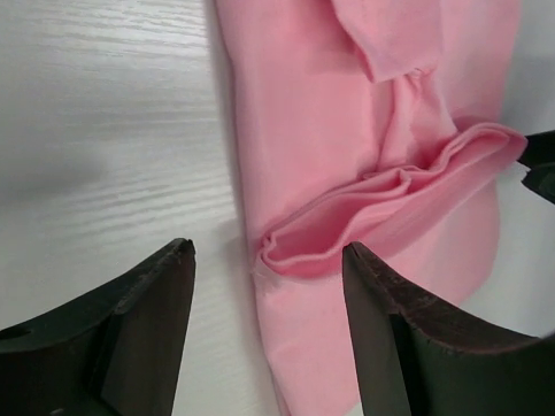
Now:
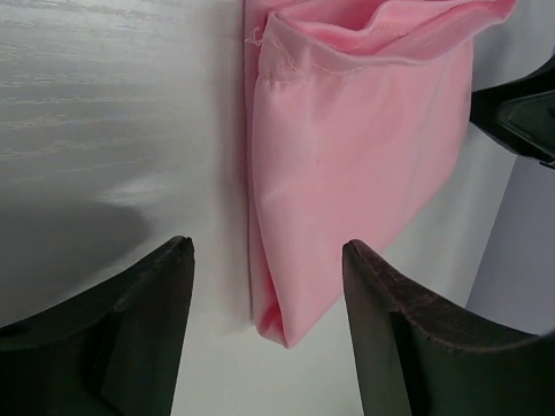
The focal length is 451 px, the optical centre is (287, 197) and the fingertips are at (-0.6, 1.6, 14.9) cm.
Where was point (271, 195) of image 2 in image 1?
[275, 352]
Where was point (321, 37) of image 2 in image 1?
[294, 268]
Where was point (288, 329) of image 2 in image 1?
out of view
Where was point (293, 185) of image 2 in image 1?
[291, 344]
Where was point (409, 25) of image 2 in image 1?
[391, 212]
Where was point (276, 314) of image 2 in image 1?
out of view
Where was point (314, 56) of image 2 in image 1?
[292, 276]
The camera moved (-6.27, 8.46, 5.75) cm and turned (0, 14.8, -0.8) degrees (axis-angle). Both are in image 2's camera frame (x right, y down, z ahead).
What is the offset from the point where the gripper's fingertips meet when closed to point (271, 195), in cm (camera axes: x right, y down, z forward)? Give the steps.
Match in image 1: (275, 352)
Lens distortion: small
With the camera's turn undone = (275, 352) rotated by (0, -14.8, 0.8) degrees = (153, 358)
Shift in y = 358 - 195 = 163 px
Pixels from centre = 358 - 197 = 161 px
Depth = (focal length × move down - pixels from centre × move ahead) / shift = (451 × 8.46 - 161 × 5.75) / 163 = (3815.46 - 925.75) / 163 = 2889.71 / 163 = 17.7 cm
Right of the camera = (x - centre x) × depth / focal length = (271 - 287) × 17.7 / 451 = -0.6 cm
Down from the camera = (y - centre y) × depth / focal length = (195 - 197) × 17.7 / 451 = -0.1 cm
Offset = (right, down, depth) - fingertips = (-0.6, -0.1, 17.7) - (-0.6, 1.6, 14.9) = (0.0, -1.7, 2.8) cm
Between the fingers? no
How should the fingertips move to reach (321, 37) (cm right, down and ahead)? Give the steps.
Match in image 1: (294, 268)
Lens distortion: small
With the camera's turn undone = (294, 268) rotated by (0, -14.8, 0.8) degrees = (174, 269)
Shift in y = 269 - 37 = 232 px
Pixels from centre = 269 - 197 = 72 px
Depth = (focal length × move down - pixels from centre × move ahead) / shift = (451 × 8.46 - 72 × 5.75) / 232 = (3815.46 - 414) / 232 = 3401.46 / 232 = 14.7 cm
Right of the camera = (x - centre x) × depth / focal length = (321 - 287) × 14.7 / 451 = 1.1 cm
Down from the camera = (y - centre y) × depth / focal length = (37 - 197) × 14.7 / 451 = -5.2 cm
Offset = (right, down, depth) - fingertips = (1.1, -5.2, 14.7) - (-0.6, 1.6, 14.9) = (1.7, -6.8, -0.2) cm
Between the fingers? no
